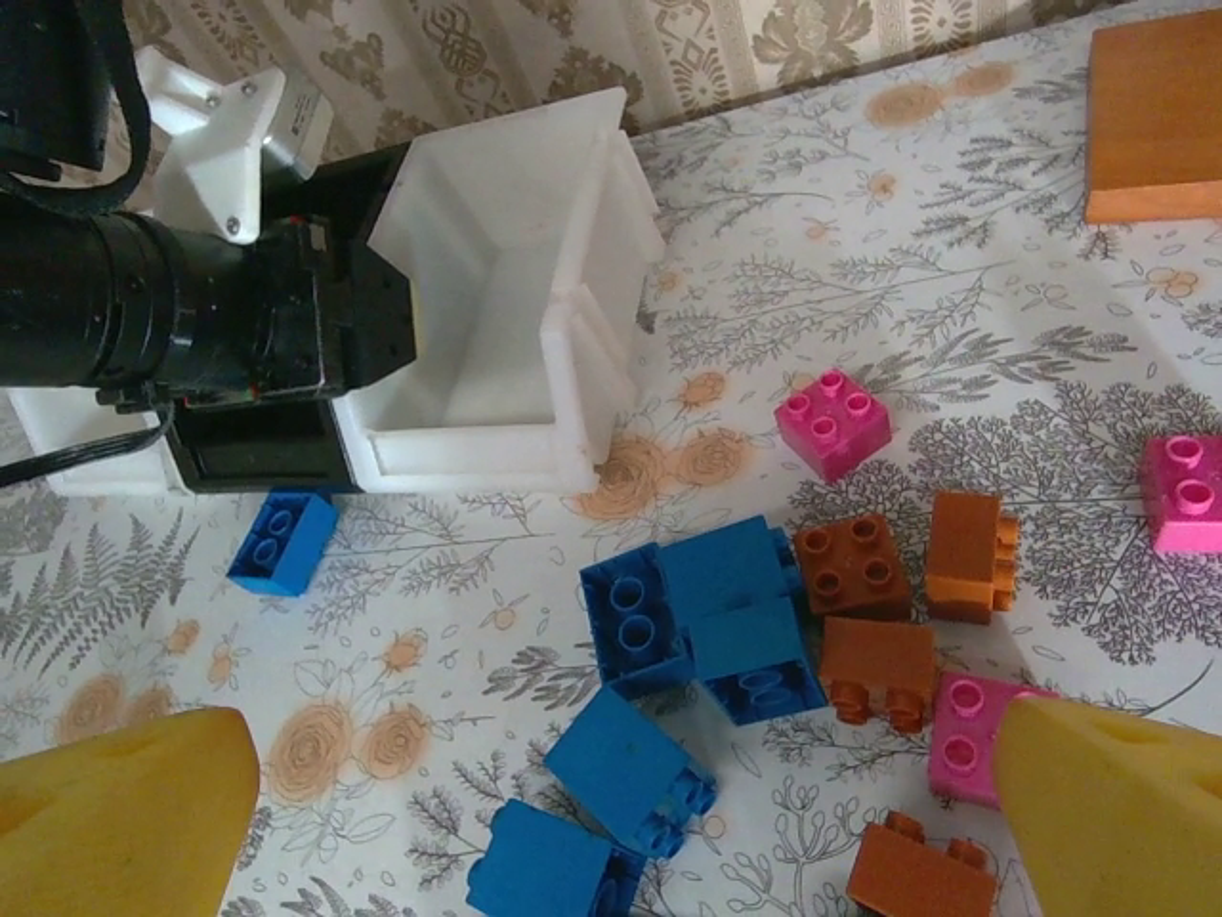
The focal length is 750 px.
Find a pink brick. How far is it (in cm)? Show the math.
Pixel: (1180, 467)
Opposite edges: (1181, 436), (1181, 551)
Size in the image = 551 − 436 = 115 px
Actual size ≈ 3.5 cm
Distance from the camera = focal length × actual size / size in the image = 750 × 3.5 / 115 = 22.8 cm
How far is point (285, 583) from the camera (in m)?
0.349
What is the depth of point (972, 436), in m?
0.281
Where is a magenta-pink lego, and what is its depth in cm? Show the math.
Pixel: (833, 425)
Opposite edges: (795, 452), (872, 396)
Size in the image = √((872 − 795)² + (452 − 396)²) = 95 px
Actual size ≈ 3.6 cm
Distance from the camera = focal length × actual size / size in the image = 750 × 3.6 / 95 = 28.4 cm
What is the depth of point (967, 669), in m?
0.236
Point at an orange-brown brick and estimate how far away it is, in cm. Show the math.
Pixel: (974, 539)
Opposite edges: (966, 622), (976, 493)
Size in the image = √((976 − 966)² + (622 − 493)²) = 129 px
Actual size ≈ 4.2 cm
Distance from the camera = focal length × actual size / size in the image = 750 × 4.2 / 129 = 24.4 cm
